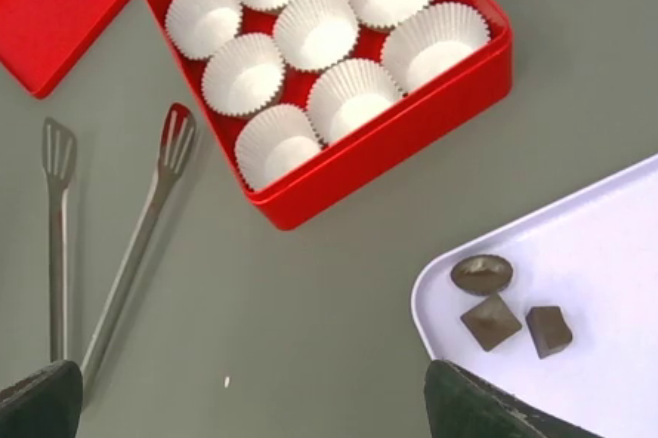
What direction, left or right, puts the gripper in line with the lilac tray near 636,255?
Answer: Right
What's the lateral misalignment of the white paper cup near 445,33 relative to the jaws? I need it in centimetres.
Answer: Right 13.2 centimetres
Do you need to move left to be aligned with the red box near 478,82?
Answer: No
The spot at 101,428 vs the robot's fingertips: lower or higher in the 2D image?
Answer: Lower
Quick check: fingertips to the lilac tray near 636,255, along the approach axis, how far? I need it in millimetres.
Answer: 158 millimetres
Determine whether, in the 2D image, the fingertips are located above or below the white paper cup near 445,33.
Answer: Below
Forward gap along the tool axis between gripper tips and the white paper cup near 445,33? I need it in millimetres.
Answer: 322 millimetres
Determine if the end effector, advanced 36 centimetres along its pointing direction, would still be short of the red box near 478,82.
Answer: No
